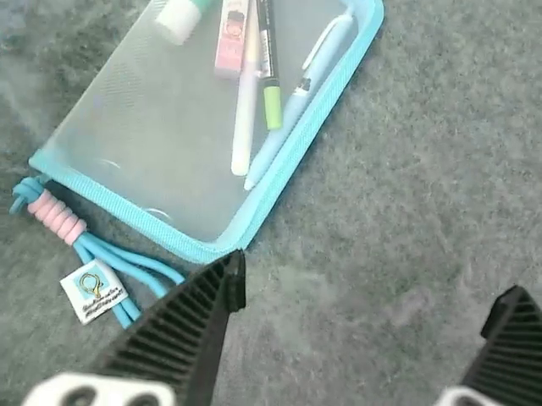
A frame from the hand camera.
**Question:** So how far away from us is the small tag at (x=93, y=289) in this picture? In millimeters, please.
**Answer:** Somewhere near 225 millimeters.

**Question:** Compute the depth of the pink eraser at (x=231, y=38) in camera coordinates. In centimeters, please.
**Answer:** Depth: 24.5 centimeters.

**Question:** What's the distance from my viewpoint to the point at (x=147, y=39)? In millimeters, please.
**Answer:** 235 millimeters from the camera.

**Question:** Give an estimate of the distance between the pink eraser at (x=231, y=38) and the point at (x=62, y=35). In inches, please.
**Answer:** It comes to 3.9 inches.

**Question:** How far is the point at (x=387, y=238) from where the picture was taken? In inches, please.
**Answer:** The depth is 10.2 inches.

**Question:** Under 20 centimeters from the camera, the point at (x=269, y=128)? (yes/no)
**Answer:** no

